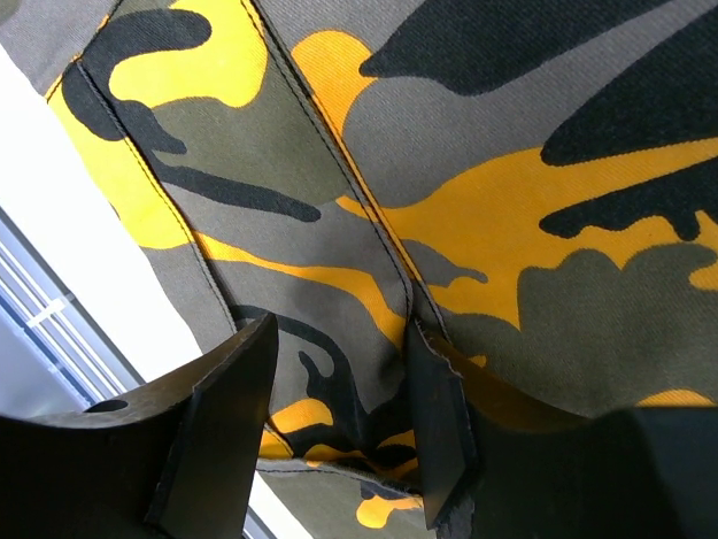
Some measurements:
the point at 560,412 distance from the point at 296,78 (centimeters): 9.5
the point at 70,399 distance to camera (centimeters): 37.4
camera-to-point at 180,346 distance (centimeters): 23.3
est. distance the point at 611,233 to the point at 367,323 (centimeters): 7.2
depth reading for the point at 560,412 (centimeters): 7.4
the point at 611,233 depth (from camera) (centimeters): 9.8
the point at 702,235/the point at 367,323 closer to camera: point at 702,235
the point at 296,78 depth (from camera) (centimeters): 11.3
